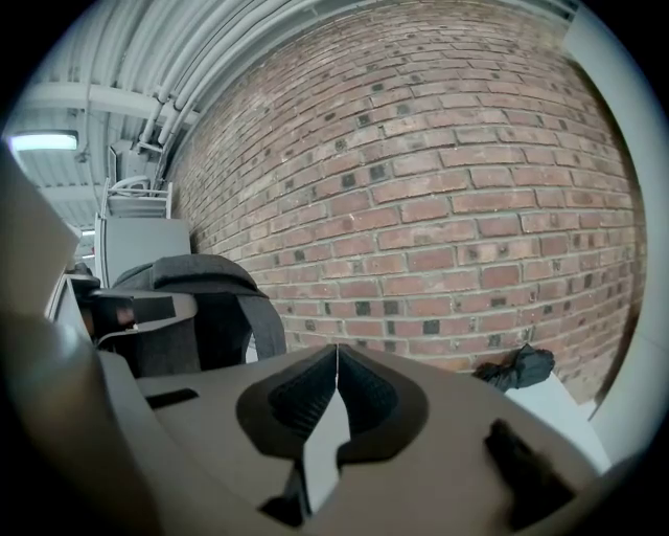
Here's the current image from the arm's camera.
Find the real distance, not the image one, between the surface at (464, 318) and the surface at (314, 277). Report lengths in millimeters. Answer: I'd say 428 millimeters.
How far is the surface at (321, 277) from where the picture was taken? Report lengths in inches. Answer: The surface at (321, 277) sits about 18.4 inches away.
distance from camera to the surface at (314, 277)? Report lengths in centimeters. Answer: Maybe 47.8 centimeters.
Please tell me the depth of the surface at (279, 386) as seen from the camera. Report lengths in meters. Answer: 0.054 meters or so.
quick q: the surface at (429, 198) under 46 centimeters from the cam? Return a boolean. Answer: true
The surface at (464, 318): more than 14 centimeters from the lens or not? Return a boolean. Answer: true
